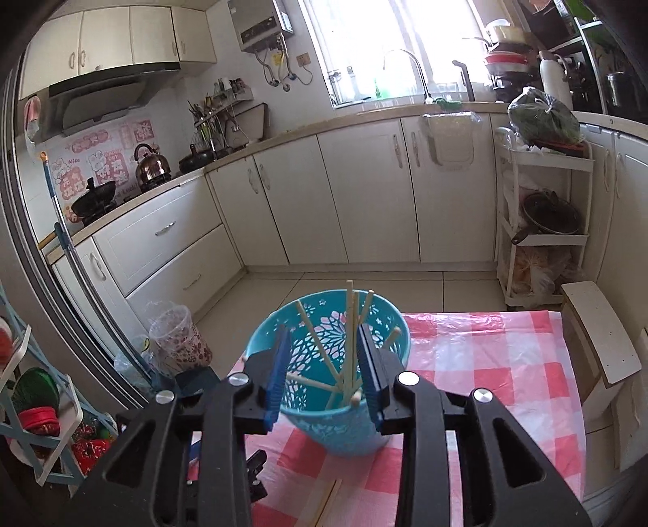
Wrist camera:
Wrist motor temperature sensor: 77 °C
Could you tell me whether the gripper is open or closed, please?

It is open.

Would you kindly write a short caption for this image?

A robot gripper reaches toward a basket of wooden sticks in a home kitchen.

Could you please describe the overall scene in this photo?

The photo shows a kitchen with white cabinets, a window above the counter, and a stove with a kettle and a pan on the left. In the foreground, a blue basket with thin wooden sticks in it stands on a checked cloth. Two black gripper arms reach in from the bottom edge.

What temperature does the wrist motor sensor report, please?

The wrist motor temperature sensor reports 77 °C.

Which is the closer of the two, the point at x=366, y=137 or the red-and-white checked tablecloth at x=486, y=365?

The red-and-white checked tablecloth at x=486, y=365.

